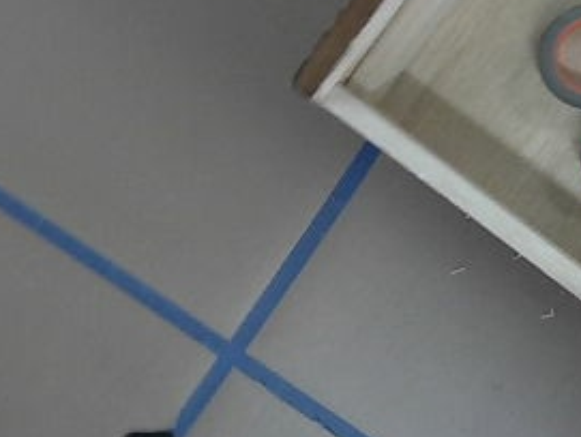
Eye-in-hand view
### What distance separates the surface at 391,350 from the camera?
About 519 mm from the camera.

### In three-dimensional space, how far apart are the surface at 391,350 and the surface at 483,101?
Approximately 168 mm.

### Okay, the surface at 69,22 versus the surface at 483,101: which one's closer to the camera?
The surface at 483,101, it seems.

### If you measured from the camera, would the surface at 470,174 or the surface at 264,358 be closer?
It's the surface at 470,174.

